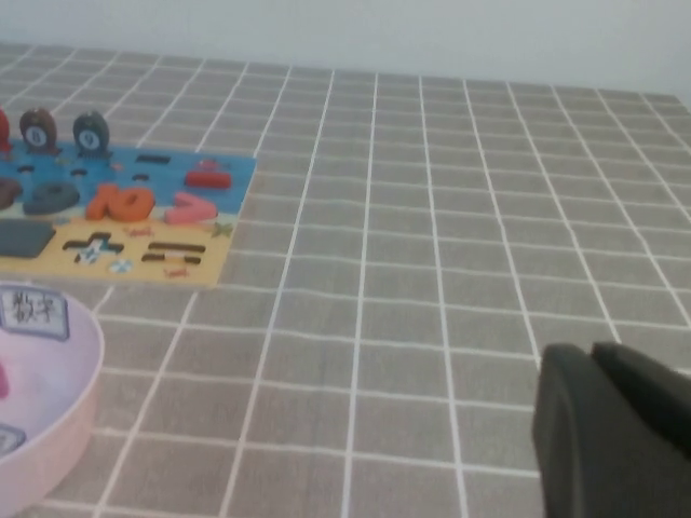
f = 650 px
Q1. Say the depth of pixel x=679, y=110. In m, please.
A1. Roughly 0.664 m.

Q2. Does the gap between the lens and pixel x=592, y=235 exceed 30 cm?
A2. yes

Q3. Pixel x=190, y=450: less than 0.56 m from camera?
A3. yes

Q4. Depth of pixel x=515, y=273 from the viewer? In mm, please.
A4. Roughly 412 mm.

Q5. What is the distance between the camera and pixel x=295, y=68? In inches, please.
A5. Maybe 28.6 in.

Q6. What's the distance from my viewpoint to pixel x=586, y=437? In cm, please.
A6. About 8.1 cm from the camera.

